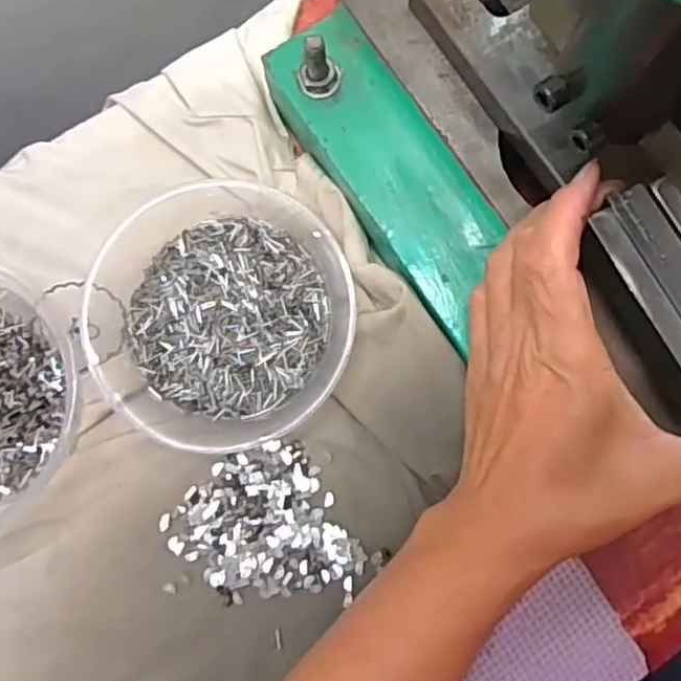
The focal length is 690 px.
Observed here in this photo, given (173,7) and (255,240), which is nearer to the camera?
(255,240)

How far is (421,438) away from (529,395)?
94mm

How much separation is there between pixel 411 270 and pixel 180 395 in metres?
0.12

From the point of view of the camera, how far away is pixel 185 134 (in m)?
0.38

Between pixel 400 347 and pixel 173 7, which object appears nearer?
pixel 400 347

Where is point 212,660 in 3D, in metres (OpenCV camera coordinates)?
(-0.060, 0.148, 0.345)

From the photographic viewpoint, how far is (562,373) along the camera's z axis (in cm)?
23.8

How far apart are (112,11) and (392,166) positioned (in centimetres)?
35.0

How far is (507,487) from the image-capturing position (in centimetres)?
25.2

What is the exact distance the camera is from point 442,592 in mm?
263

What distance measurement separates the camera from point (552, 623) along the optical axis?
342 mm

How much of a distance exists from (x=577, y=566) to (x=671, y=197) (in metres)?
0.18

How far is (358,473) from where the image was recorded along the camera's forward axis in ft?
1.14

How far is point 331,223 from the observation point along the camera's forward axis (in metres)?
0.35

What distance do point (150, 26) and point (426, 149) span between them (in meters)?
0.36

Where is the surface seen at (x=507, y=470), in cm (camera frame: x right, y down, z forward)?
(6.1, 4.5, 25.4)

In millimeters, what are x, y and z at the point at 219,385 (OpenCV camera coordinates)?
(-57, 19, 337)

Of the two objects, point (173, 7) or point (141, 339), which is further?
point (173, 7)

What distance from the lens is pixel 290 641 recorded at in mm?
342

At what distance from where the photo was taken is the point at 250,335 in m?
0.34

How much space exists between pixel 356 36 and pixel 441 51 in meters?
0.04

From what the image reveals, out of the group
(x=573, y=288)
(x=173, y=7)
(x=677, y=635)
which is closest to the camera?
(x=573, y=288)

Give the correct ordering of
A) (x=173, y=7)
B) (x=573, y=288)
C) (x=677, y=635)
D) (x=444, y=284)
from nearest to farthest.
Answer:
(x=573, y=288) < (x=444, y=284) < (x=677, y=635) < (x=173, y=7)
